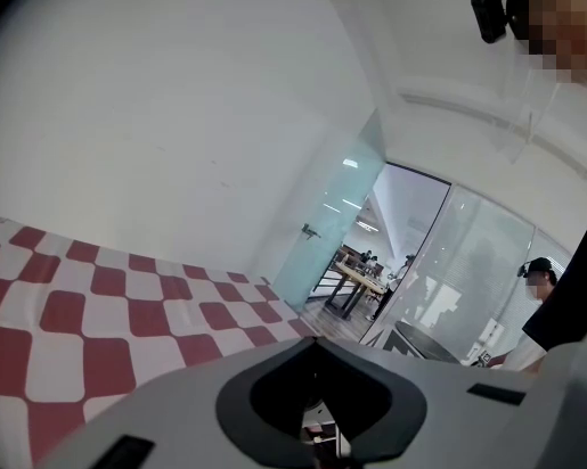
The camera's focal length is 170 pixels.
dist the surface at [317, 181] to the surface at [437, 120]? -> ~6.9 ft
Tell me how far into the scene the surface at [390, 204] sits, measured from the camera. -> ~8.2 ft
How far are the surface at [393, 173] and the surface at [315, 240] from each other? -> ~5.4 ft
Need the closer of the surface at [437, 120] and the surface at [214, 340] to the camera. -> the surface at [214, 340]
I'm trying to tell which is farther from the camera, the surface at [393, 173] or the surface at [315, 240]. -> the surface at [393, 173]
For this image, determine the depth of the surface at [317, 181]. -> ~4.7 ft
The surface at [446, 272] is how far from the camera? -> ~4.5 ft
